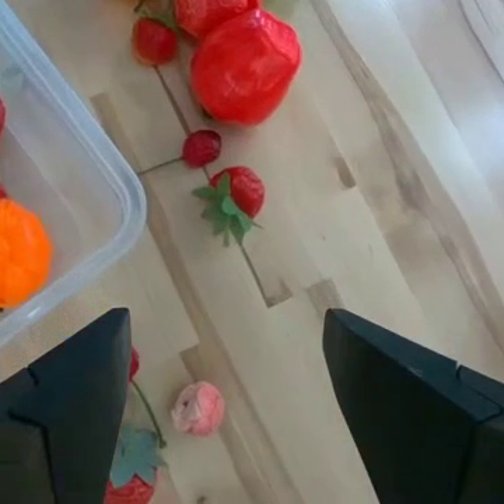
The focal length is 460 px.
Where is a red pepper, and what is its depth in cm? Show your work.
Pixel: (247, 58)
Edges: (200, 44), (287, 87)
Apparent size = sqrt((287 - 200)**2 + (87 - 44)**2) = 97 px
Actual size ~ 5.3 cm
Depth = focal length * actual size / apparent size = 460 * 5.3 / 97 = 25.1 cm
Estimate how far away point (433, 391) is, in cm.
6.8
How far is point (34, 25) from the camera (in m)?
0.27
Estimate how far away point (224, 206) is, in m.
0.23
